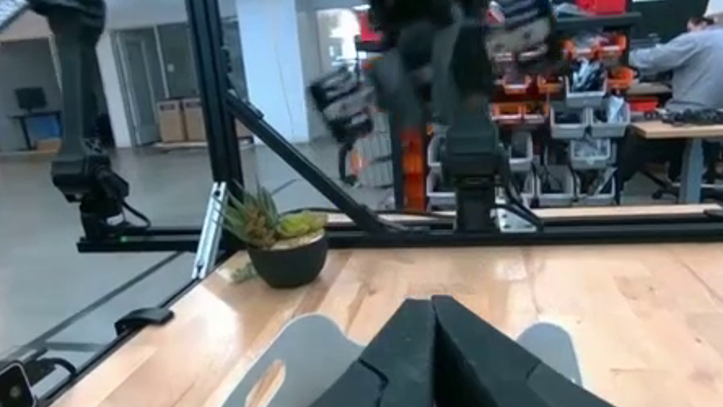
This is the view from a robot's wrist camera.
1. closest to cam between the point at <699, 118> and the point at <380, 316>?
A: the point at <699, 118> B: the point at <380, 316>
B
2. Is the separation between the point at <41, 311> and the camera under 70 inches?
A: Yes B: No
B
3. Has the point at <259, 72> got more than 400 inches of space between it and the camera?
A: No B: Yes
A
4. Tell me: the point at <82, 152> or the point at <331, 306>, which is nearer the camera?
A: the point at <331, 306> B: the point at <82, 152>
A
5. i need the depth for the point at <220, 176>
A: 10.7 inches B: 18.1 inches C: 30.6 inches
C
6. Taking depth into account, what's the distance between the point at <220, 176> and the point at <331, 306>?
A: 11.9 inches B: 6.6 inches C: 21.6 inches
A
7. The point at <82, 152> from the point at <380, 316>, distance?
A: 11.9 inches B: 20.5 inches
B
